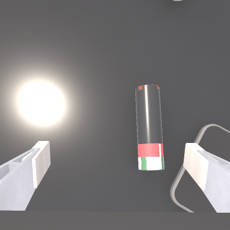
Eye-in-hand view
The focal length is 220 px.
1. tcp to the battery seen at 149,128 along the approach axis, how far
0.005 metres more.
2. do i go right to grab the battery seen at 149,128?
Yes.
